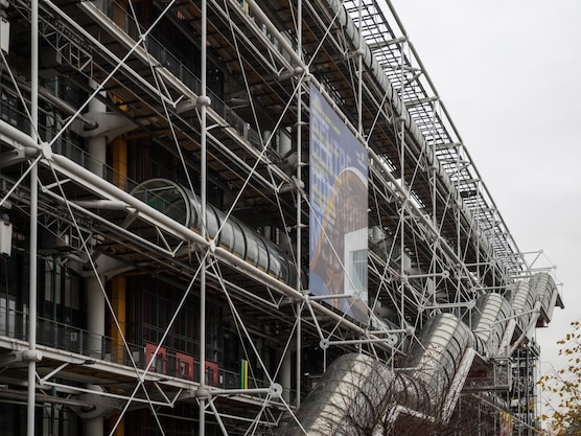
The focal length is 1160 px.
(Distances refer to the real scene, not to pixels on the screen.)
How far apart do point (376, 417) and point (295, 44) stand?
14263 millimetres

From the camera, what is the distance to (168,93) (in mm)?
25238

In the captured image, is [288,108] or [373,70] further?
[373,70]

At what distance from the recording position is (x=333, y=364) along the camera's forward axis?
1230 inches

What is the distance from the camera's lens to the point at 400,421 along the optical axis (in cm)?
2877

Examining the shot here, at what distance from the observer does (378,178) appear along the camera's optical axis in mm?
40254

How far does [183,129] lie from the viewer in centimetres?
2779

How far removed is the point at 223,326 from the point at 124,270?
24.6ft

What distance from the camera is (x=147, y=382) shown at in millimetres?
24328

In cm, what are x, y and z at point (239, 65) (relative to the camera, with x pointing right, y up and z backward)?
(-140, 421, -3188)

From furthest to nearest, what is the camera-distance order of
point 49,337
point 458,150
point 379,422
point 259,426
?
point 458,150, point 259,426, point 379,422, point 49,337

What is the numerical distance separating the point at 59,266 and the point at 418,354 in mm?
18377

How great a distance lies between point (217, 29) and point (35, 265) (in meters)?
12.0

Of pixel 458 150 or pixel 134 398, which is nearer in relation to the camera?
pixel 134 398

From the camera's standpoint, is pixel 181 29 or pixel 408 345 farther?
pixel 408 345

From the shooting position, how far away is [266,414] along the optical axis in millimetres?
32432

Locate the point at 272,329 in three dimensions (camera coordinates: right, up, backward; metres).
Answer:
(-0.58, -3.56, -36.84)

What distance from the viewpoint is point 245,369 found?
34331 mm

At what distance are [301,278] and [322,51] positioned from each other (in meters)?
9.07

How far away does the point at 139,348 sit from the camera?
86.7 ft

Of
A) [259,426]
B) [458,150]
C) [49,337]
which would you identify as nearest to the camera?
[49,337]

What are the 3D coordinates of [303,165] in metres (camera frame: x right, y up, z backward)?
(0.37, 1.48, -32.66)

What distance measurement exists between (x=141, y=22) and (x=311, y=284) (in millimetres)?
8103
